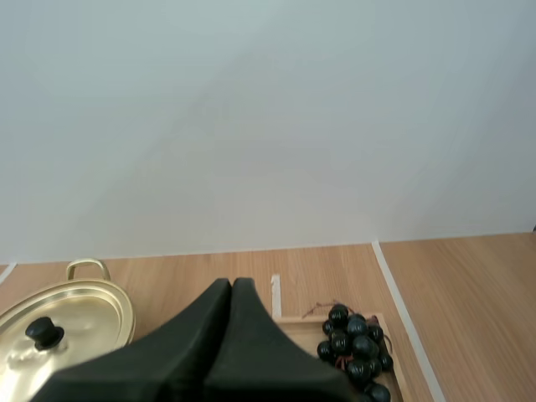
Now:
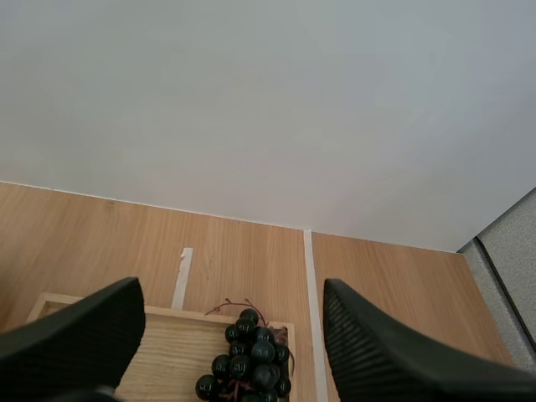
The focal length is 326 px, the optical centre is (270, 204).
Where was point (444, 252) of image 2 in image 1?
[520, 233]
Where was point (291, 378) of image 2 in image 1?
[391, 354]
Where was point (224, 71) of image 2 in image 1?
[271, 124]
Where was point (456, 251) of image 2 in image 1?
[532, 230]
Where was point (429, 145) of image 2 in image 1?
[451, 132]
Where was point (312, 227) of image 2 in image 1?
[378, 238]
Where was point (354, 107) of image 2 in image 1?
[376, 120]
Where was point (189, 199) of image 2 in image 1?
[267, 237]
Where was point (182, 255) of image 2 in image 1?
[271, 282]
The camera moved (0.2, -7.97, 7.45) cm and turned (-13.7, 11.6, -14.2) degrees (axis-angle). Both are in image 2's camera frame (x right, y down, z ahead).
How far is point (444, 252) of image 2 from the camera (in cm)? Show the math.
Match in image 1: (520, 233)
Lens distortion: small
Without the rotation = (520, 233) rotated by (13.7, -11.6, 14.2) degrees = (423, 202)
Parallax in y = 202 - 252 = -50 px
Pixels from centre = 202 - 204 = -2 px
Depth = (focal length * move down - pixels from centre * move ahead) / parallax = (326 * (-7.97) - (-2) * 7.45) / (-50) = (-2598.22 - (-14.9)) / (-50) = -2583.32 / (-50) = 51.7 cm
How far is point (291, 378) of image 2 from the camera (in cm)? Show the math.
Match in image 1: (391, 354)
Lens distortion: small
Without the rotation = (391, 354) rotated by (13.7, -11.6, 14.2) degrees = (288, 278)
Parallax in y = 278 - 378 = -100 px
Pixels from centre = 278 - 204 = 74 px
Depth = (focal length * move down - pixels from centre * move ahead) / parallax = (326 * (-7.97) - 74 * 7.45) / (-100) = (-2598.22 - 551.3) / (-100) = -3149.52 / (-100) = 31.5 cm
